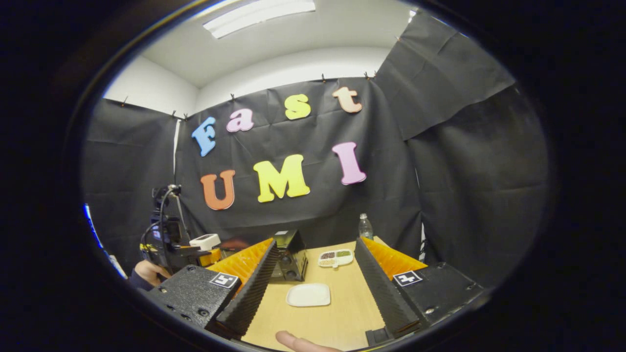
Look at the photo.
(1) Estimate how far from the lens the bare white plate @ (308,295) is. No need to be exact.
Solution: approximately 14 inches
(2) I want to know how far the point at (383,180) is from the camera. No need to be exact.
Solution: approximately 38 inches
(3) Straight-line distance, the bare white plate @ (308,295) to the point at (259,133)? No need to be exact.
Solution: approximately 44 inches
(4) Distance of the point at (421,147) from the lens? No need to be exact.
Solution: approximately 32 inches
(5) Tell which is farther away: the point at (259,133) or the point at (426,211).
Solution: the point at (259,133)
(6) I'd like to know the distance between the point at (426,211) and the point at (184,211). No need to be exact.
Solution: approximately 73 inches
